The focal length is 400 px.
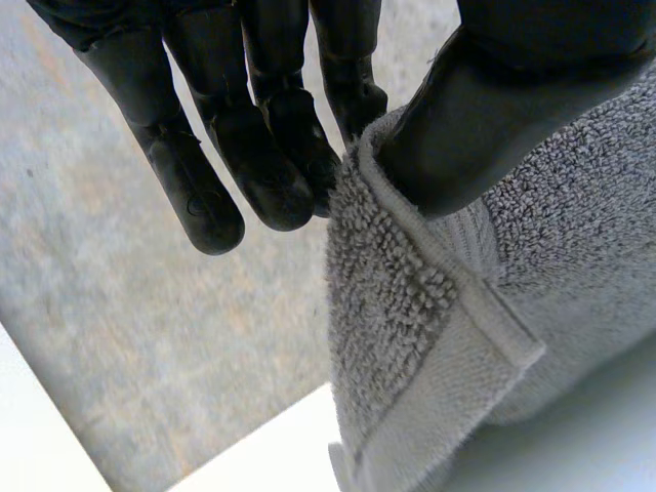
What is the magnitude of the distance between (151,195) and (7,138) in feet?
0.634

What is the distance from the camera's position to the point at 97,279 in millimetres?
549

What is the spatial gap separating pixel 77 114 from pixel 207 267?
0.898 ft

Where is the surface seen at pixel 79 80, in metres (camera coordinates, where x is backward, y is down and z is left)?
(-0.550, -0.233, 0.344)

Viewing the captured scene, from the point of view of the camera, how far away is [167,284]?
56.7cm

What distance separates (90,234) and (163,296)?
130 mm

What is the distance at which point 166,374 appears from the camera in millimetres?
563

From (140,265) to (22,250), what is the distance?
150 mm

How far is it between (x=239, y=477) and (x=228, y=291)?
0.240 m

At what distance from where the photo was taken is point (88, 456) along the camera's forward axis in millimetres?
539

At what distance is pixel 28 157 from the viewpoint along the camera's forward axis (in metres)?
0.535

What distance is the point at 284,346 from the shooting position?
0.597m

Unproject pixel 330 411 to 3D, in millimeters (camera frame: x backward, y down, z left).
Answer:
(-510, 206, -2)

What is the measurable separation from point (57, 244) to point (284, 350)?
1.127ft

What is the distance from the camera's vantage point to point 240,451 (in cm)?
54.5

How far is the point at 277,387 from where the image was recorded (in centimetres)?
59.3

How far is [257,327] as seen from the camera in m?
0.590

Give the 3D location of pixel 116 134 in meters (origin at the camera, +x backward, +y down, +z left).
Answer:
(-0.559, -0.160, 0.297)
